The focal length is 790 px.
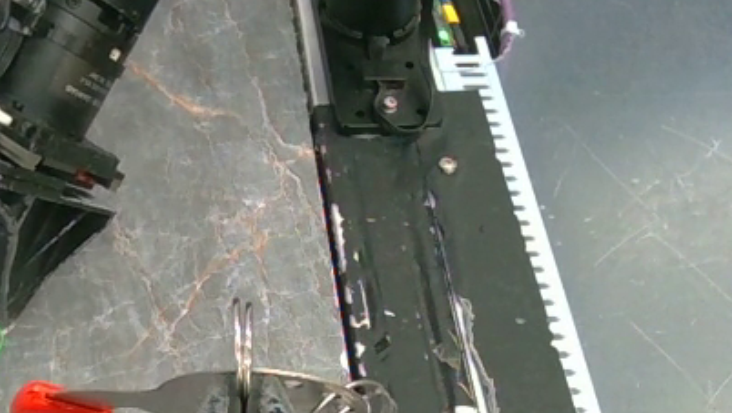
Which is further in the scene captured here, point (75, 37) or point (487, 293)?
point (487, 293)

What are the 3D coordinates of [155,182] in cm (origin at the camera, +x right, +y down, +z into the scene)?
(-12.7, -1.5, 46.7)

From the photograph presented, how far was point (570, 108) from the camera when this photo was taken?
555 mm

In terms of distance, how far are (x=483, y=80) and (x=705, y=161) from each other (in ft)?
0.49

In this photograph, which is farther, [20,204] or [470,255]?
[470,255]

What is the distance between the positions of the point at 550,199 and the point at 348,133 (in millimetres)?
131

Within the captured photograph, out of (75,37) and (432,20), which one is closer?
(75,37)

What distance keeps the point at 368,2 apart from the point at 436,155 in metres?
0.10

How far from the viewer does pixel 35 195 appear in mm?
314

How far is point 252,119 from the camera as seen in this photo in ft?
1.66

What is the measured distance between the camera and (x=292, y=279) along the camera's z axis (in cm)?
44.6

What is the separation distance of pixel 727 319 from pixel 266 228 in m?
0.27

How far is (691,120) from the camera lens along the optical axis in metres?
0.57

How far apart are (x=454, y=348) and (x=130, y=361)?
0.18 m

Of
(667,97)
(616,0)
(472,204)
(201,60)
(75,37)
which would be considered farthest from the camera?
(616,0)

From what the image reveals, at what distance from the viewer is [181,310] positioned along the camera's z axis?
0.42 metres

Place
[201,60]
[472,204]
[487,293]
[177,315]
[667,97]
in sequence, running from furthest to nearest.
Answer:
[667,97] > [201,60] > [472,204] > [487,293] > [177,315]

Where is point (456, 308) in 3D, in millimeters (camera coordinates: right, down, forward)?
(49, 58, 451)

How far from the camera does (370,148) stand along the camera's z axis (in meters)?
0.51

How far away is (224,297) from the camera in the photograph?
43.2cm

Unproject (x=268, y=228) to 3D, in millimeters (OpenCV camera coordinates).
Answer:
(-58, 13, 462)

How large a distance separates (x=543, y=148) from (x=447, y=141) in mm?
63

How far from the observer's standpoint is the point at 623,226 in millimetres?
506
